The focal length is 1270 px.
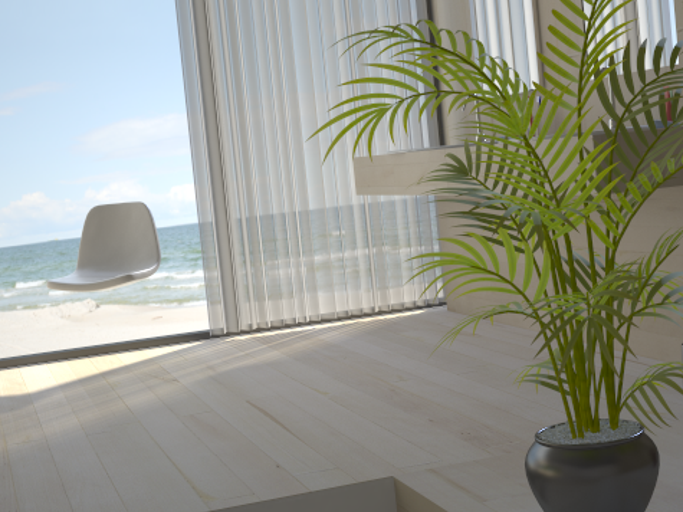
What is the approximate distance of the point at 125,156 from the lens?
15.9 m

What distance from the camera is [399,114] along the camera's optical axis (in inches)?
241

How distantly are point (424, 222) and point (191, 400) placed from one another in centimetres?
205

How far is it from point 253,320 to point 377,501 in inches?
115

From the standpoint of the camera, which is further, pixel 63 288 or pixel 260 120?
pixel 260 120

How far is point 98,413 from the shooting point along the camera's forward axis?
14.4 feet

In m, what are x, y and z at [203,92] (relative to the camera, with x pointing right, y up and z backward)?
(-0.62, 0.74, -5.86)

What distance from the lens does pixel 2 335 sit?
15.7 m

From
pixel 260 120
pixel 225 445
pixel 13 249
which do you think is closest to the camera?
pixel 225 445

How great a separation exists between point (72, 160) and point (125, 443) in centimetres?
1238

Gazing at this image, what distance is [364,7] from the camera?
19.8 feet

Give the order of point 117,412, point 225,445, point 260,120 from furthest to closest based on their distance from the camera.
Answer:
point 260,120, point 117,412, point 225,445

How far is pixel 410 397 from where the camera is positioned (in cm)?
405

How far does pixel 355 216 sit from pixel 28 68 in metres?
10.5

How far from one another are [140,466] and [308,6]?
3.01 metres

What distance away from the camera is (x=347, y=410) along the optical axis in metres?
3.96

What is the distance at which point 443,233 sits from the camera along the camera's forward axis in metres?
6.03

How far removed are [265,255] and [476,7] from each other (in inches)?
58.8

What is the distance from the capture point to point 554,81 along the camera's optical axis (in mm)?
2268

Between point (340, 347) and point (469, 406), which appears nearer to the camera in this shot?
point (469, 406)

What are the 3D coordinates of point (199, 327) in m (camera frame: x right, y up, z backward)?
(-1.76, -0.88, -16.18)

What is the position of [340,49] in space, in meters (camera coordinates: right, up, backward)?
(-0.01, 0.97, -6.02)

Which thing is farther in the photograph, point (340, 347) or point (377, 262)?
point (377, 262)
